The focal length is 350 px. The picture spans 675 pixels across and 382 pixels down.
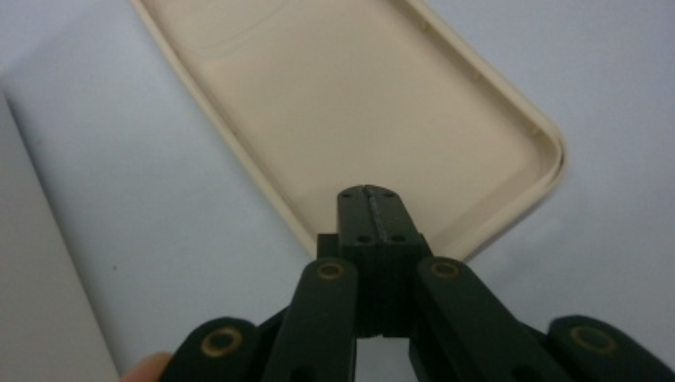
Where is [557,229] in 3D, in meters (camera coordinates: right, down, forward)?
(0.070, 0.012, 0.109)

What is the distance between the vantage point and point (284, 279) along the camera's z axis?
11.6 centimetres

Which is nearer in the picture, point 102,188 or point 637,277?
point 637,277

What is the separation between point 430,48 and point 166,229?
11.9 cm

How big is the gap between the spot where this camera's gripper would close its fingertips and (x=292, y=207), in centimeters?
2.6

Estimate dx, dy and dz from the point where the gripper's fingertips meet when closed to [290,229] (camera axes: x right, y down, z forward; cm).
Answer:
(-2.5, 0.6, 0.5)

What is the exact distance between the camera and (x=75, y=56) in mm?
148

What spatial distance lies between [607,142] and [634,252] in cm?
3.6

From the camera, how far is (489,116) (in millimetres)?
112

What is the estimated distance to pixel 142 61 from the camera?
143mm

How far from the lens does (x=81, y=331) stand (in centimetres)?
10.1

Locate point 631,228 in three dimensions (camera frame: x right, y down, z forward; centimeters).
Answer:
(9.2, 1.2, 10.7)

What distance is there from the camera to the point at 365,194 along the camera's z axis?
90mm

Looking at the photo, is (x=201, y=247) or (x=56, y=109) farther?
(x=56, y=109)

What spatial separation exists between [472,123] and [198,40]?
11.3cm

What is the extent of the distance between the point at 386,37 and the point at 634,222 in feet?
0.342

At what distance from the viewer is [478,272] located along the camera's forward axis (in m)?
0.107

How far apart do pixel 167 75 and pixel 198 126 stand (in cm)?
2.8

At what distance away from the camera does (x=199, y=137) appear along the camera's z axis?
132 mm

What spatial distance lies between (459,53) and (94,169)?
14.6 cm

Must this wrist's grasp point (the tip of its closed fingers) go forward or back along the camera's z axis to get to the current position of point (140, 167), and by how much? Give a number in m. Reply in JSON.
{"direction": "forward", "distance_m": 0.019}

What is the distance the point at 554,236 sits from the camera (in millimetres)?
109

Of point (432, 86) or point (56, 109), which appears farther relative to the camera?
point (56, 109)

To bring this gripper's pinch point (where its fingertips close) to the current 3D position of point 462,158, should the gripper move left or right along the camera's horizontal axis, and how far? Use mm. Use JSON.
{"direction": "right", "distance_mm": 30}

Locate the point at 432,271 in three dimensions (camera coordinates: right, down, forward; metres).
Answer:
(0.017, 0.014, 0.061)
